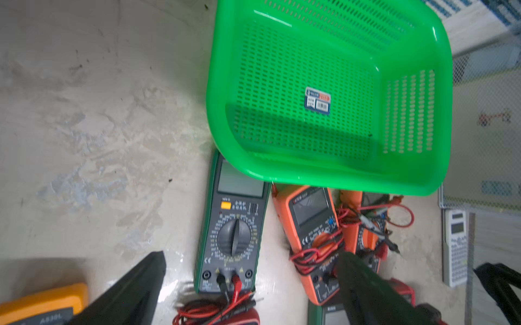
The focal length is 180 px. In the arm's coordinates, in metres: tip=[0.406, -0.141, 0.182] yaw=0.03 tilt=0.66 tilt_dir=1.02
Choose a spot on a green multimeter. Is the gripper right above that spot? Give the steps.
Green multimeter: pixel (234, 225)
Where the gripper would land: (208, 209)
Error right in the image ≈ 0.031 m
Error up in the image ≈ -0.020 m
Image right, in the arm's axes = (cos(yaw), sin(yaw)) = (cos(0.03), sin(0.03)) = (1.000, 0.030)
Image up, in the arm's axes = (-sin(yaw), cos(yaw)) = (-0.030, 1.000)
Move = error right × image right + error up × image up = 0.031 × (1.000, 0.030) + (-0.020) × (-0.030, 1.000) = (0.032, -0.019) m
New position = tip + move = (0.406, -0.141) + (0.032, -0.019) = (0.438, -0.160) m
Distance to move = √(0.032² + (-0.019)²) = 0.037 m
Lined up (within 0.02 m)? 0.037 ≥ 0.02, so no
